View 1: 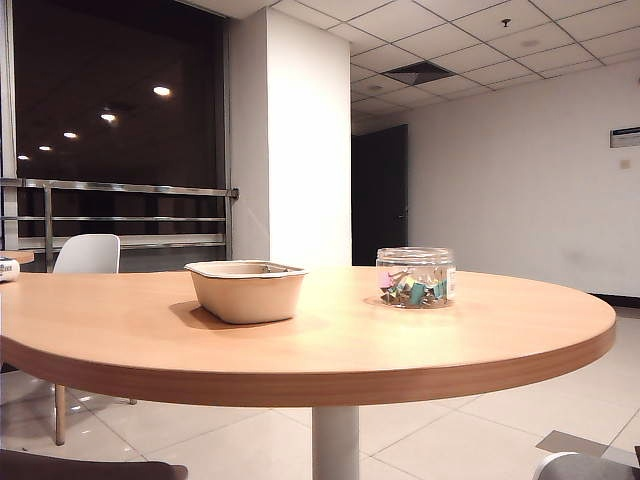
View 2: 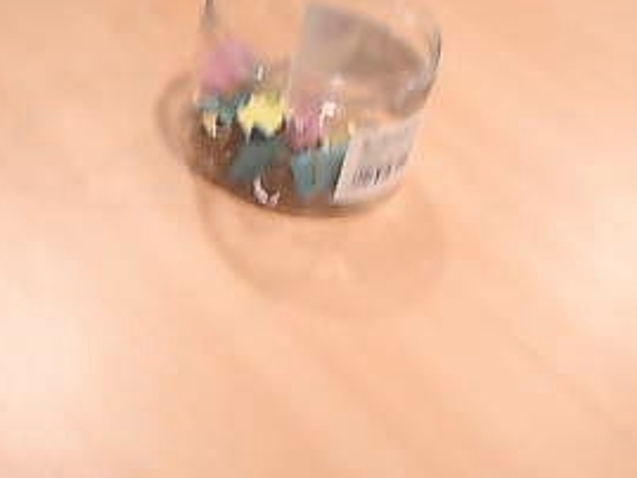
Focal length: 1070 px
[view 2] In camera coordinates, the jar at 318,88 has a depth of 0.42 m.
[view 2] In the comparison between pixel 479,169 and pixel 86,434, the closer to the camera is pixel 86,434.
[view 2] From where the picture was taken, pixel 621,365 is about 0.41 m away.
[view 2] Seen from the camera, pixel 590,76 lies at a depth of 0.58 m.
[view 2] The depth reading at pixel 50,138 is 0.45 m.
